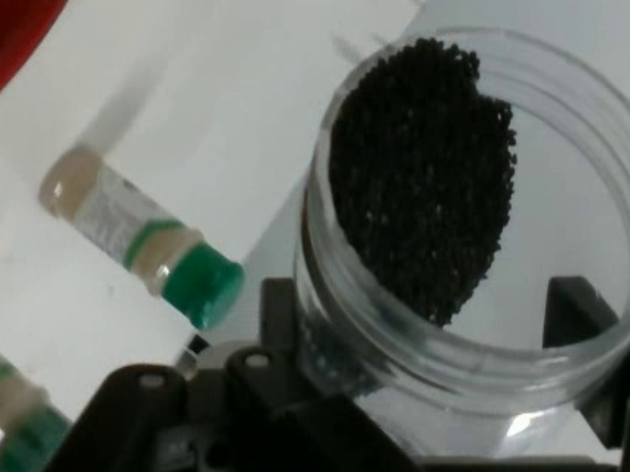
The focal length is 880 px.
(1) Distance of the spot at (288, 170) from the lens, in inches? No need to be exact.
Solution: 30 in
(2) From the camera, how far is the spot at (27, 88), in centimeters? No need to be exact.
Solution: 36 cm
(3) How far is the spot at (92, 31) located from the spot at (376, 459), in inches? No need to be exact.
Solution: 12 in
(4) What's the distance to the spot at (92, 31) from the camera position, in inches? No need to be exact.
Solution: 15 in
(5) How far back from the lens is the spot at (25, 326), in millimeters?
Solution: 497 mm
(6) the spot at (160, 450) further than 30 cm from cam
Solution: no
